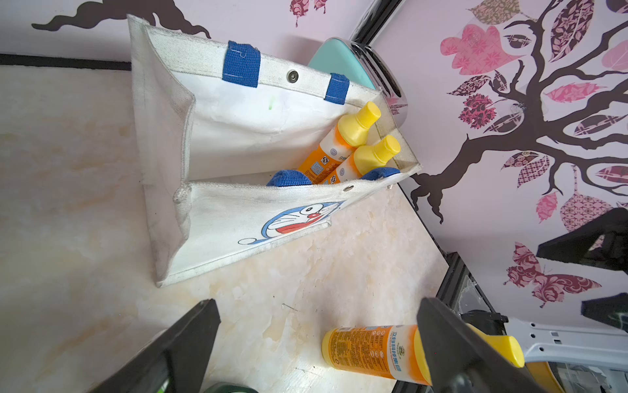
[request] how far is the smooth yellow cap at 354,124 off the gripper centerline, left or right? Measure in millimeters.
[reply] Best guess: 57 millimeters right.
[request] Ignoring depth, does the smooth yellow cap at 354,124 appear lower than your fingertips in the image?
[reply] No.
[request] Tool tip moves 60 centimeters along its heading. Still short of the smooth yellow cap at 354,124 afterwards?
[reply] No.
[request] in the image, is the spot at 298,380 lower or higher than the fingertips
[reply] The spot at 298,380 is lower in the image.
